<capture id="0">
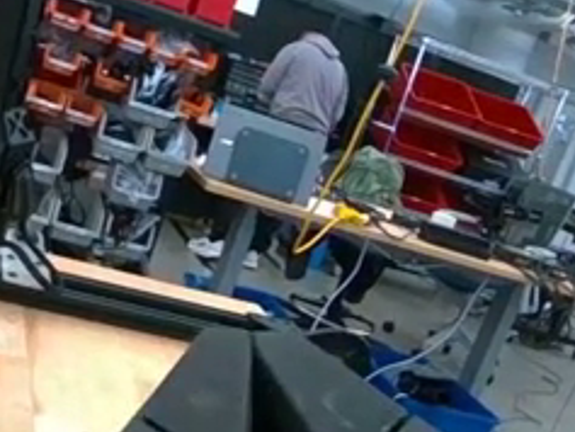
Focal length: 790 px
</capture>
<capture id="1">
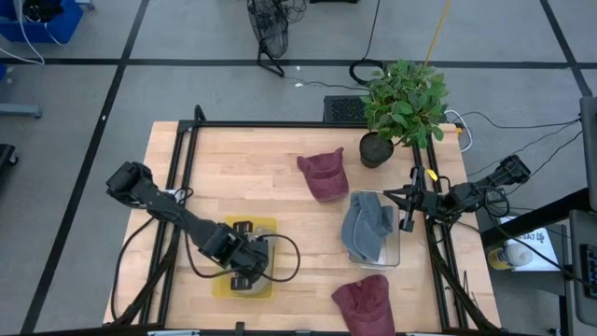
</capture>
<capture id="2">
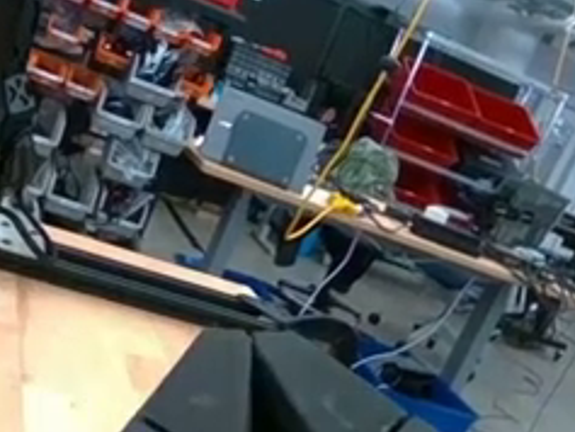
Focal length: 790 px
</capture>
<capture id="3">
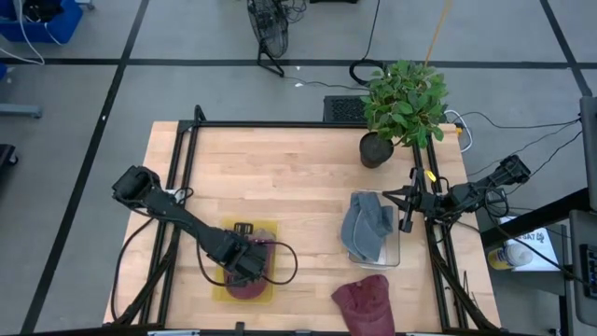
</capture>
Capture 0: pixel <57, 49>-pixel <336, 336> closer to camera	Pixel <336, 336>
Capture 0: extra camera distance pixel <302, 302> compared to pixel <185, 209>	0.79 m
